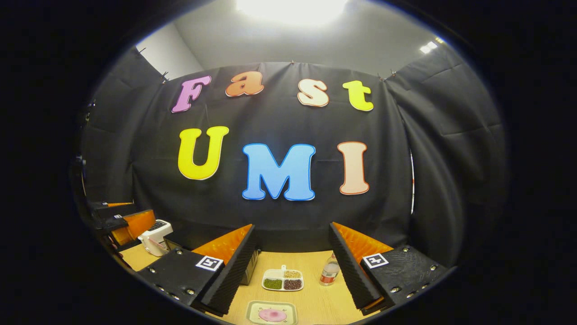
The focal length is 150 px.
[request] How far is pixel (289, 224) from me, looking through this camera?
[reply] 0.653 m
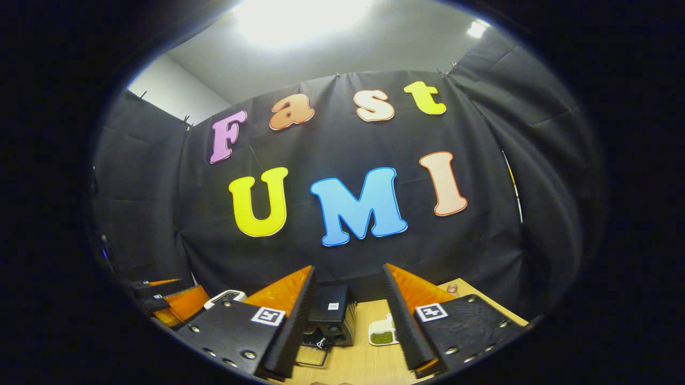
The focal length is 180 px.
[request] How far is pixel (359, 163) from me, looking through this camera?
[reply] 0.680 m
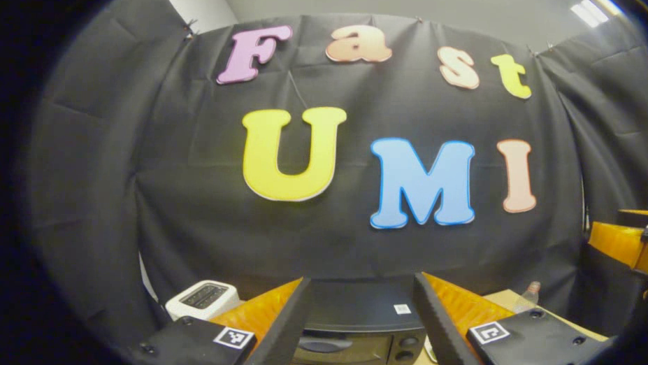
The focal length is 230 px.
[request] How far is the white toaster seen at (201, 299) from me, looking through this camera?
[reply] 0.450 m
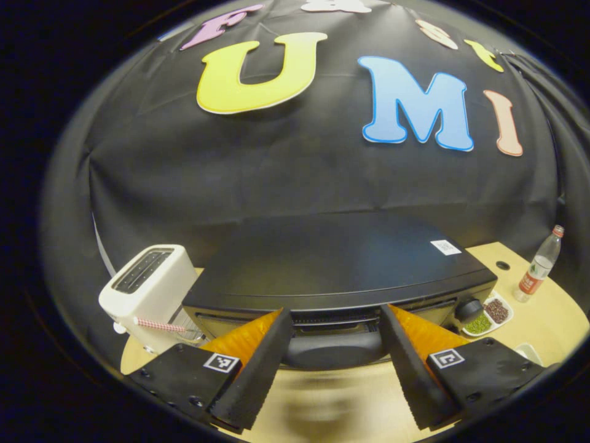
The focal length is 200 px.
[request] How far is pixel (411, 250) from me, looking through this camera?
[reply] 0.209 m
